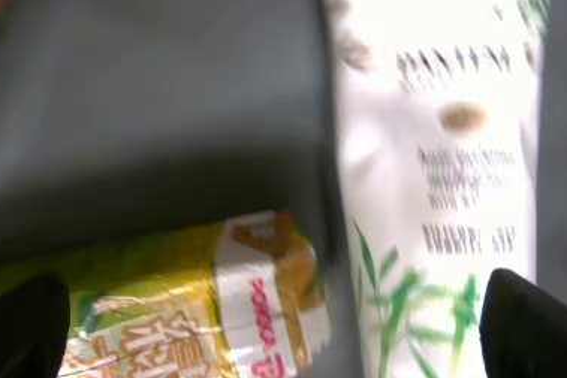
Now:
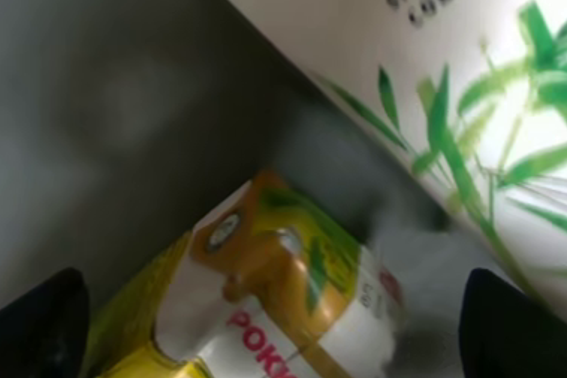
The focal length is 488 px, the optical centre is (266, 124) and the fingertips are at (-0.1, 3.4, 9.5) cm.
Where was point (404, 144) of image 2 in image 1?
[376, 286]
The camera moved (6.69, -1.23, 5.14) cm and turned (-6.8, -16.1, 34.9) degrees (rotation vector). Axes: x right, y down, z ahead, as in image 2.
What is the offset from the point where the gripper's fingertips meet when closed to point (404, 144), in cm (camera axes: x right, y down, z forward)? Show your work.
Match in image 1: (376, 286)
Lens distortion: small
Without the rotation = (376, 286) rotated by (6.8, 16.1, -34.9) degrees = (589, 100)
Disparity in x = 589 - 404 = 185 px
Pixels from centre = 589 - 266 = 323 px
Depth = (focal length · move right - pixels from centre · move ahead) / disparity = (488 · 6.69 - 323 · 5.14) / 185 = (3264.72 - 1660.22) / 185 = 1604.5 / 185 = 8.7 cm
Right of the camera = (x - centre x) · depth / focal length = (404 - 266) · 8.7 / 488 = 2.5 cm
Down from the camera = (y - centre y) · depth / focal length = (144 - 124) · 8.7 / 488 = 0.4 cm
Offset = (right, down, depth) - fingertips = (2.5, 0.4, 8.7) - (-0.1, 3.4, 9.5) = (2.6, -3.0, -0.8) cm
If I closed now, would that point be between the fingertips? no
